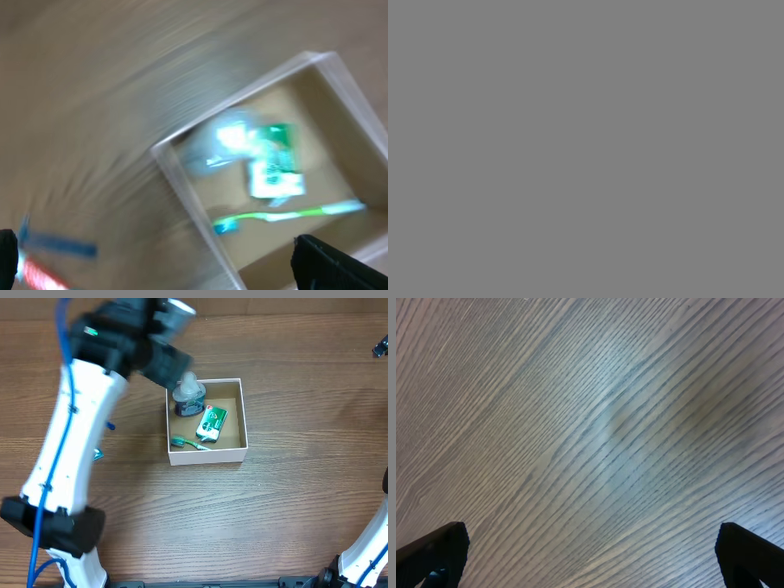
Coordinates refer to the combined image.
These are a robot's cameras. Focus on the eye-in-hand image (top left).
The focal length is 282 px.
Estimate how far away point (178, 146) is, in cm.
38.9
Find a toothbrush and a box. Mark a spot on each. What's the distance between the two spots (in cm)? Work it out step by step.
Toothbrush: pixel (286, 215), depth ~ 36.3 cm
Box: pixel (177, 175), depth ~ 38.6 cm
Offset in the image plane ~ 14.9 cm
Depth offset = 38.6 - 36.3 = 2.3 cm
Distance = sqrt(offset in the image plane**2 + depth offset**2) = sqrt(14.9**2 + 2.3**2) = 15.1 cm
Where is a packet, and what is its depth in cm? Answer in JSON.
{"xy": [273, 161], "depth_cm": 36.1}
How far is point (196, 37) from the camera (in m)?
0.402
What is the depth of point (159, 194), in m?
0.387
